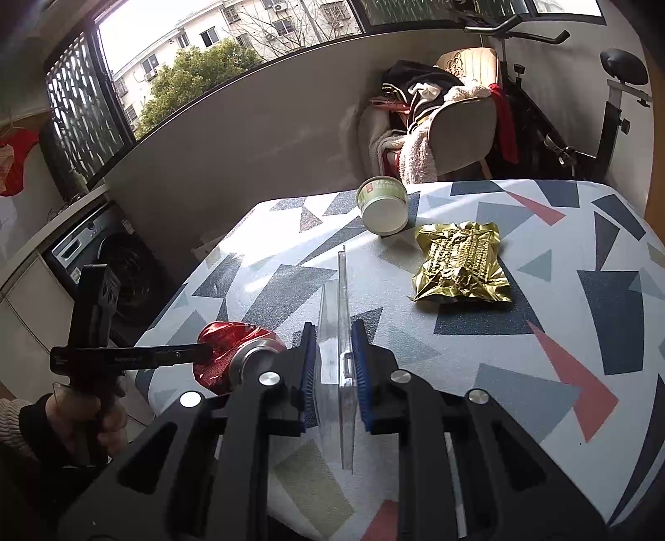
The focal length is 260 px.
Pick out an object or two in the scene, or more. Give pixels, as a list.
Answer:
- exercise bike (609, 132)

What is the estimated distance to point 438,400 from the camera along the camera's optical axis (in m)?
0.07

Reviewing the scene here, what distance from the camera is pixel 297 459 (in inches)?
7.14

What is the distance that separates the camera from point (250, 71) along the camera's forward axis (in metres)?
0.91

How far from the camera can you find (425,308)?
0.27 metres

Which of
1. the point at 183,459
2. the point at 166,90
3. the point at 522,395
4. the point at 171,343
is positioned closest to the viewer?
the point at 183,459

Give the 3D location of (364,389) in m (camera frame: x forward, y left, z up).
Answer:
(0.076, -0.010, -0.040)

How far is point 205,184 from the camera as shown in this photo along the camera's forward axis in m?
1.14

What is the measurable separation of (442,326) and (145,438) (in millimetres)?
256

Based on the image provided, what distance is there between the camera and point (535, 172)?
2.649ft

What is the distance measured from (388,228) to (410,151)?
1.639 feet

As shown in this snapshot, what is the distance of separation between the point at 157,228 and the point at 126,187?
0.31 meters

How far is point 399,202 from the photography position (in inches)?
13.50

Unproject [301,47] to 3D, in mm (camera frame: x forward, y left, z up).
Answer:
(940, 157, 1114)

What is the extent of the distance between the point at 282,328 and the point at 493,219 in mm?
344

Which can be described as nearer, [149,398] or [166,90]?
[149,398]

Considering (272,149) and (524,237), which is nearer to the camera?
(524,237)

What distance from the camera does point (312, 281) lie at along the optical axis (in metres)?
0.37
